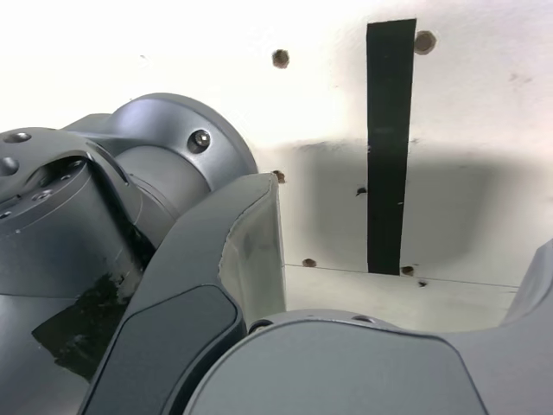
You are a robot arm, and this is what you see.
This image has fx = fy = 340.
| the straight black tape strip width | 0.02 metres |
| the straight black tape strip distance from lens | 0.17 metres |
